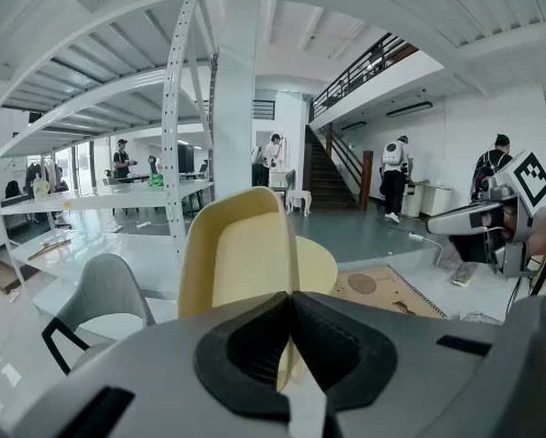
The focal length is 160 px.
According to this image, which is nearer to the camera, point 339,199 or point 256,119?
point 339,199

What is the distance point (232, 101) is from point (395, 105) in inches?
165.07

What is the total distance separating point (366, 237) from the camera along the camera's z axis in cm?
198.5

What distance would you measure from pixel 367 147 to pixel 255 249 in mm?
5377

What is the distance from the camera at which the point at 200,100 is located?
0.688 meters

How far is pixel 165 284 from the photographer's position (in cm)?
67.9

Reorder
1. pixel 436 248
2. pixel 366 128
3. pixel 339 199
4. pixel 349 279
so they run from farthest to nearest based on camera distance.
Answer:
1. pixel 366 128
2. pixel 339 199
3. pixel 436 248
4. pixel 349 279

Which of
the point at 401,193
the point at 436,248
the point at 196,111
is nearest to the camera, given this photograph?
the point at 196,111

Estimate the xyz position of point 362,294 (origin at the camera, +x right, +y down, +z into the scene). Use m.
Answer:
(0.715, 0.614, 1.160)

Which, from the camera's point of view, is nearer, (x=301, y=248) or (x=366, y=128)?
(x=301, y=248)

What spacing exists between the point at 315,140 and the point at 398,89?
3401 millimetres

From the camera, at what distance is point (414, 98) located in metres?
2.257

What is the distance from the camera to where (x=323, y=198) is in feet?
11.354

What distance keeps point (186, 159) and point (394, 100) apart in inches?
178.73

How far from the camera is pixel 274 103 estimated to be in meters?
5.590

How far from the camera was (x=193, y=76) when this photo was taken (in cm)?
56.0

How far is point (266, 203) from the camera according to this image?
15.9 cm

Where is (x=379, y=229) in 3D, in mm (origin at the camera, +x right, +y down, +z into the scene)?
(1611, 169, 2223)

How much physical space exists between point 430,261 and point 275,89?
7.148m

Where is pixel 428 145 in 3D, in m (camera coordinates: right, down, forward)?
(3.153, -1.501, 2.363)

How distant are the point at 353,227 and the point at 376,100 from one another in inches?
105.45

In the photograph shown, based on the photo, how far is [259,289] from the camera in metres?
0.150
